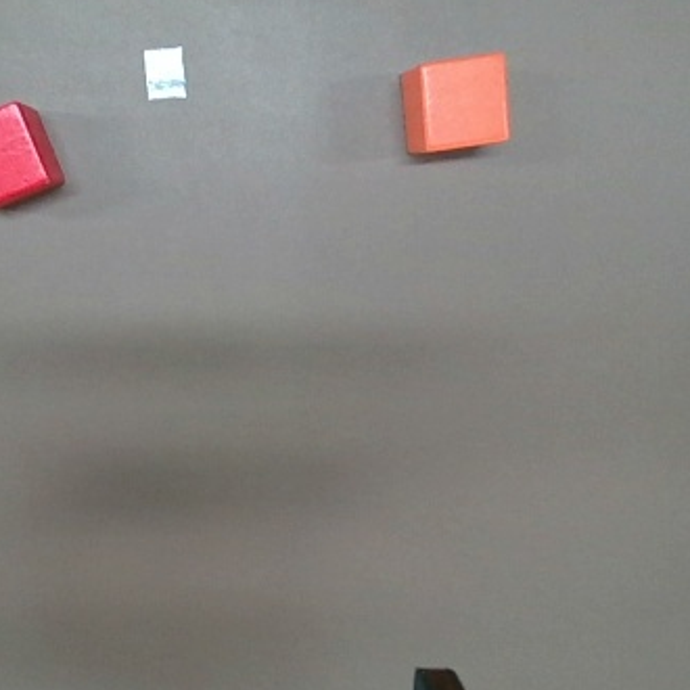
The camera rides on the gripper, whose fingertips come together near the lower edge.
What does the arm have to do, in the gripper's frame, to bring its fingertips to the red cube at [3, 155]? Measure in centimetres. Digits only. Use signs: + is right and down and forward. -12.2, -16.6, 32.4
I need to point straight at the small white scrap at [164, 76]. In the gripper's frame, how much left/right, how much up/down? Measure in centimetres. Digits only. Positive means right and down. -3.0, -22.2
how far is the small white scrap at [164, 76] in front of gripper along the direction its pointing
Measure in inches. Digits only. 14.2
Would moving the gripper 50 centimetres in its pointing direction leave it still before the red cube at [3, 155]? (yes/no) no
